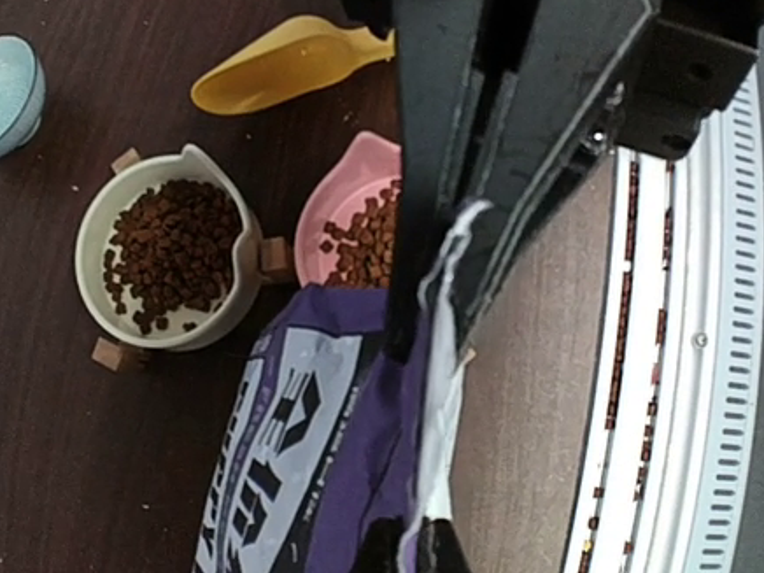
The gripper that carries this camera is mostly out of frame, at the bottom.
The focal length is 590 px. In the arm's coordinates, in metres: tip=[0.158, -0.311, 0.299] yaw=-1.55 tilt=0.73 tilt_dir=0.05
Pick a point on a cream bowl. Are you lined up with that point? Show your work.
Cream bowl: pixel (111, 302)
Spot straight below the gripper: (422, 456)
Gap right in the image ≈ -0.213 m
Gap up in the image ≈ 0.094 m
Image right, in the arm's axes = (cos(yaw), sin(yaw)) = (cos(-1.55), sin(-1.55)) = (0.021, -1.000)
Image up, in the arm's axes = (-sin(yaw), cos(yaw)) = (1.000, 0.021)
Move = gap right × image right + gap up × image up = -0.213 × (0.021, -1.000) + 0.094 × (1.000, 0.021) = (0.090, 0.215) m
Goal = tip + move = (0.158, -0.311) + (0.090, 0.215) = (0.248, -0.096) m
Distance to move = √(0.090² + 0.215²) = 0.233 m
Lined up (within 0.02 m)? 0.233 ≥ 0.02, so no
